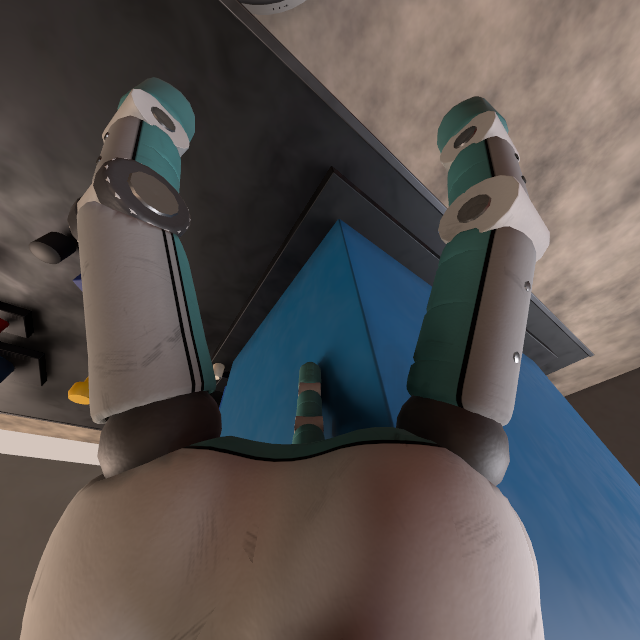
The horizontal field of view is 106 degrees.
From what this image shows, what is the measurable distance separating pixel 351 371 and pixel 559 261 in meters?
1.790

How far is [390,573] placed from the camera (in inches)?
0.99

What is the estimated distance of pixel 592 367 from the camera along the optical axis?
2086 mm

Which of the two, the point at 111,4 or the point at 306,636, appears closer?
the point at 306,636

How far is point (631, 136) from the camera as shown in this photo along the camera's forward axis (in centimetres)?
95.5

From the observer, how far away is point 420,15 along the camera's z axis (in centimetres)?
72.6

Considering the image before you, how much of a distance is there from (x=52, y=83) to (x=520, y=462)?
0.571 m

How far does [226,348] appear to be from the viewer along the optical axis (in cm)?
50.3

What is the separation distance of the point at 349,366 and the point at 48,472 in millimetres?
4720

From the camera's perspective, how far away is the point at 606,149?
98.2 cm

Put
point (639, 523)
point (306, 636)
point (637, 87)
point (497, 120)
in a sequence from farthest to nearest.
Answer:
point (637, 87) → point (639, 523) → point (497, 120) → point (306, 636)

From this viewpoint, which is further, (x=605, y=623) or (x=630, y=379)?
(x=630, y=379)

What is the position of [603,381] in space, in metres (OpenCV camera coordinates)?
(2.648, 0.574, 2.253)

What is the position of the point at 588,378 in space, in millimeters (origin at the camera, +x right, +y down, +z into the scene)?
(2459, 536, 2209)

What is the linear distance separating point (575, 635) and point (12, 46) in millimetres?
598

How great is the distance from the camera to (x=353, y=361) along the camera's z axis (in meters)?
0.172

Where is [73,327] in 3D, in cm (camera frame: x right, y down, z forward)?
(-50.3, 1.5, 49.2)

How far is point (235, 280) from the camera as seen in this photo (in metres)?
0.431

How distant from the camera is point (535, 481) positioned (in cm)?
18.0

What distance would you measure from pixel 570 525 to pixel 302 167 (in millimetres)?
424

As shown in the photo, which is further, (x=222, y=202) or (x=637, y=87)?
(x=637, y=87)

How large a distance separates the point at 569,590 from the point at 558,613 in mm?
26

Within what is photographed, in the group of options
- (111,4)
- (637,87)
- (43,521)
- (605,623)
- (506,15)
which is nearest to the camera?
(605,623)
